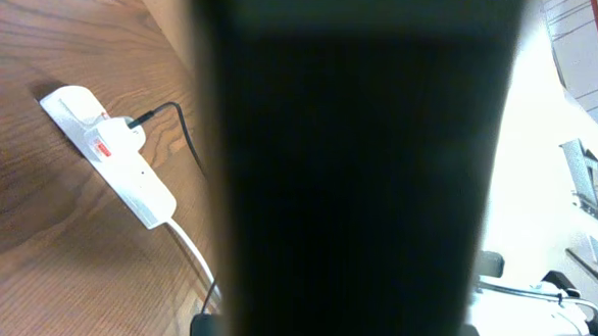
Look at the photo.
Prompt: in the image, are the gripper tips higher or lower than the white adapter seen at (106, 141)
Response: lower

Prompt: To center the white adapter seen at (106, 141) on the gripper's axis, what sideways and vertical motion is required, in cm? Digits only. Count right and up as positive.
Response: [-26.4, -7.2]

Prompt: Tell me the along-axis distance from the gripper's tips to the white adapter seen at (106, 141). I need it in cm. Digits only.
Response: 29.6

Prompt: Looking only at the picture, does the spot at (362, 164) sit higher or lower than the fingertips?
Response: higher

